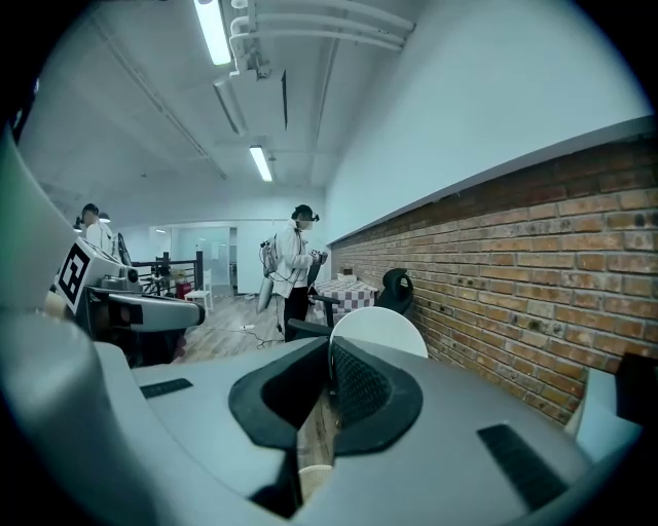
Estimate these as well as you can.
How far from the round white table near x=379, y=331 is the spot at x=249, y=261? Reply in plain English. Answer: The Euclidean distance from the spot at x=249, y=261 to the round white table near x=379, y=331 measures 4.4 meters.
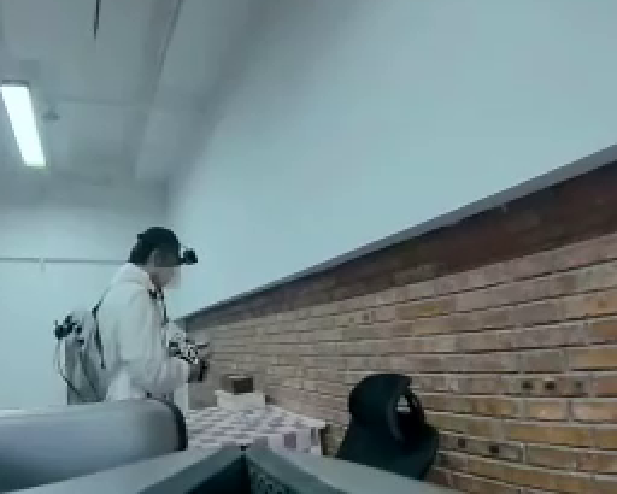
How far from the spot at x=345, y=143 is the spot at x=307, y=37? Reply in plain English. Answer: The Euclidean distance from the spot at x=307, y=37 to the spot at x=345, y=143 measures 0.6 meters.
